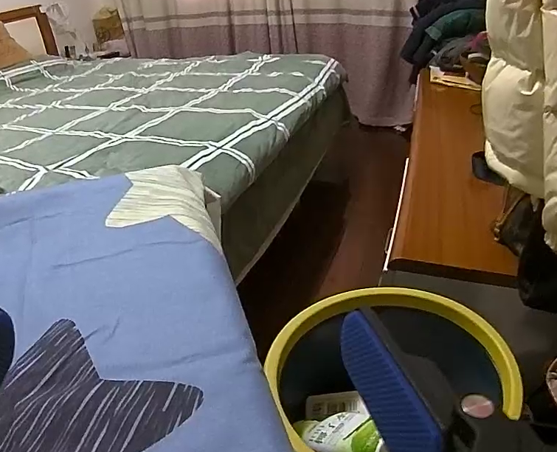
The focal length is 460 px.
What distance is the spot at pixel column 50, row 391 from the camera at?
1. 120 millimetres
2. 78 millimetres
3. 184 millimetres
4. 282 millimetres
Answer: 4
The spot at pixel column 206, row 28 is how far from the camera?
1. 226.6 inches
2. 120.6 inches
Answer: 2
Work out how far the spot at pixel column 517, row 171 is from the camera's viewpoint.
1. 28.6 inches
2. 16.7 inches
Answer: 2
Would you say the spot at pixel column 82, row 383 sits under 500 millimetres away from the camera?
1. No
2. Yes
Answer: 2
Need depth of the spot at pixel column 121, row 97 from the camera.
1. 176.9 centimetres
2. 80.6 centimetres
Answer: 1
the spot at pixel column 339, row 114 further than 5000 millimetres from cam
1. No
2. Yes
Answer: 1
